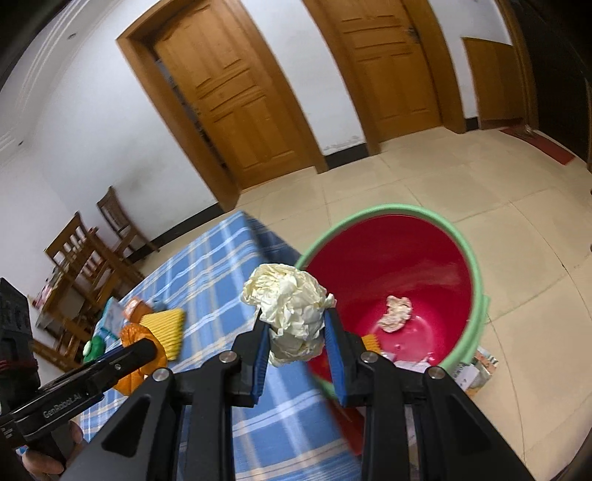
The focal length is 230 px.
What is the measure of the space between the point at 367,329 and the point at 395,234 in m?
0.22

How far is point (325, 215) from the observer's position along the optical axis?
131.2 centimetres

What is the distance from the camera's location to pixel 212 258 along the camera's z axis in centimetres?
37.6

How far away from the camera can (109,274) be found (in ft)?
4.14

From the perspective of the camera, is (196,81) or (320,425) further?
(196,81)

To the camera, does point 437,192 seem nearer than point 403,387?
No

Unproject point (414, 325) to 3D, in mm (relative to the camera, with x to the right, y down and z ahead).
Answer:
(234, 136, 395)

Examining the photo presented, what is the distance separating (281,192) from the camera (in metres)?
1.77

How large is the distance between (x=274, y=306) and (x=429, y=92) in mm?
2274

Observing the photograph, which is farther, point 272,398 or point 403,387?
point 272,398

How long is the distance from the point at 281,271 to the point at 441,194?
123.6 cm

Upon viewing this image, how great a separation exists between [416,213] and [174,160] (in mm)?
1946

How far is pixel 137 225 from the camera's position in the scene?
201.1 centimetres

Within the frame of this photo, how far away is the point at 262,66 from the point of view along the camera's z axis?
1.25 m

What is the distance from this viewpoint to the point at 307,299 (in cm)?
10.9

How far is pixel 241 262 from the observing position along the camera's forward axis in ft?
1.08

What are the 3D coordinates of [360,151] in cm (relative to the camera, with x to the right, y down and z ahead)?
(50.0, -82.3, 158.6)

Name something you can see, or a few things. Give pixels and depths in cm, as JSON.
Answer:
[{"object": "crumpled cream paper wad", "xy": [287, 303], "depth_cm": 10.9}]
